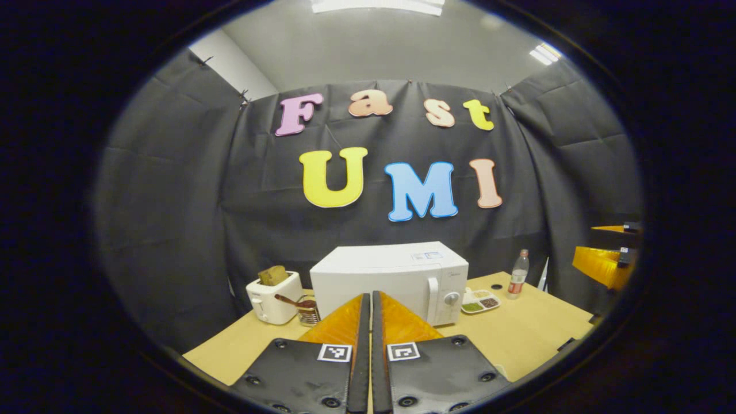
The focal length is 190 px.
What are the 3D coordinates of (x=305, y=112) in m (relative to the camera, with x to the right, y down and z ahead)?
(-0.404, -0.709, 0.973)

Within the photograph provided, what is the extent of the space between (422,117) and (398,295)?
1.072 meters

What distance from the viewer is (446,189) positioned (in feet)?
2.963

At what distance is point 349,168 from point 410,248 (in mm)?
536

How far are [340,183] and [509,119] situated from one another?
4.456 ft

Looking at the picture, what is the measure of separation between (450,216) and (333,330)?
0.929 metres

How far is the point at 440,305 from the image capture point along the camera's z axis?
0.447m

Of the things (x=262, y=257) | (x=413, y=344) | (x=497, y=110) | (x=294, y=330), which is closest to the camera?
(x=413, y=344)

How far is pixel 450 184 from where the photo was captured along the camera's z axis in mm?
907

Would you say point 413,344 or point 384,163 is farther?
point 384,163

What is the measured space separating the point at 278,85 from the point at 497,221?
3303 millimetres

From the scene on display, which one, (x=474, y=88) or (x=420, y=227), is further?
(x=474, y=88)

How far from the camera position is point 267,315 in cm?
47.1

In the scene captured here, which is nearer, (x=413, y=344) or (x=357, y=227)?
(x=413, y=344)

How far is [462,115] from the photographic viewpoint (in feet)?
3.158

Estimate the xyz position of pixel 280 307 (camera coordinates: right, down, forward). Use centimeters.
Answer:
(-30.4, 38.2, 50.0)

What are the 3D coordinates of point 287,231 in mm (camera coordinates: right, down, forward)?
(-409, 119, 860)

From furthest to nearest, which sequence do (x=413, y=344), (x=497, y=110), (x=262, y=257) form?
(x=497, y=110)
(x=262, y=257)
(x=413, y=344)

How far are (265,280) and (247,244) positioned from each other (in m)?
0.414

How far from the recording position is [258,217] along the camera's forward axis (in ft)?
2.783

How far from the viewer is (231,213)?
82.8 centimetres

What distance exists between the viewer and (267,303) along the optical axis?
471 mm

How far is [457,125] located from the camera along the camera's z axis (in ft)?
3.122
